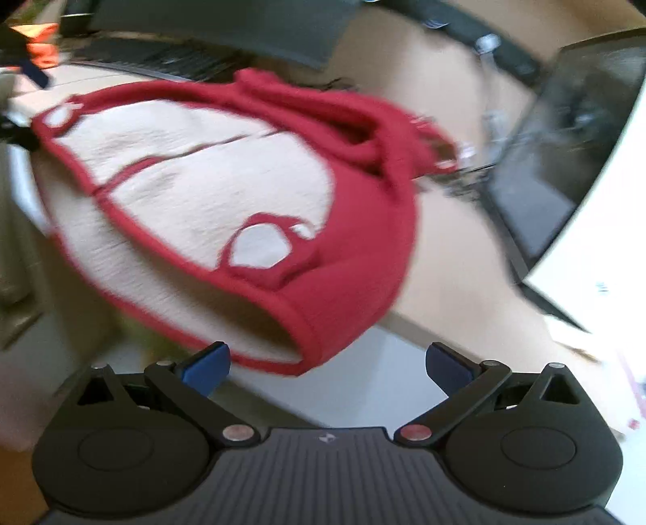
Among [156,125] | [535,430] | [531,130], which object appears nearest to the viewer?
[535,430]

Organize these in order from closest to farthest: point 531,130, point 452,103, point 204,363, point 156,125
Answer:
point 204,363
point 156,125
point 531,130
point 452,103

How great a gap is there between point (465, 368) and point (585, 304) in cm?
30.7

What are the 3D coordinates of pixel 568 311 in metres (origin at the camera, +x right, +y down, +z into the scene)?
(0.289, 0.039, 0.280)

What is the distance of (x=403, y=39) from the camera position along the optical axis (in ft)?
1.616

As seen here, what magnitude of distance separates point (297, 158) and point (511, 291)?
27.4 centimetres

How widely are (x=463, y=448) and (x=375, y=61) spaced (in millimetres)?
714

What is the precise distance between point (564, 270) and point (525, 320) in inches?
2.88

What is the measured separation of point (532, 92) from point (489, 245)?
0.456 m

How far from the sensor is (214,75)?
0.428 metres

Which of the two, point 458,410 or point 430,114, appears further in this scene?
point 430,114

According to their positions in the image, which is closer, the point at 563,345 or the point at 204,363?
the point at 204,363

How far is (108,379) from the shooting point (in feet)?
0.220

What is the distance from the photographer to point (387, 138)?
0.296m

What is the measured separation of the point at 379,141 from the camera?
0.300 m

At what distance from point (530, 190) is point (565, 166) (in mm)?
73

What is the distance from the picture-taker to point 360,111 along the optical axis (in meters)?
0.305

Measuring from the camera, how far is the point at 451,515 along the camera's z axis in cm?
3.4

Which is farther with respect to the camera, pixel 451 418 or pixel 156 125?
pixel 156 125

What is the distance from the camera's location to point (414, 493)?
1.60 inches

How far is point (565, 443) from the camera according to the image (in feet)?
0.139

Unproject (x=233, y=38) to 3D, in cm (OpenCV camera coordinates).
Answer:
(-18.2, -45.2, 40.6)

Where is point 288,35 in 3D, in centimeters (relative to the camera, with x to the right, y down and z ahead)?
(-7.3, -42.8, 39.5)
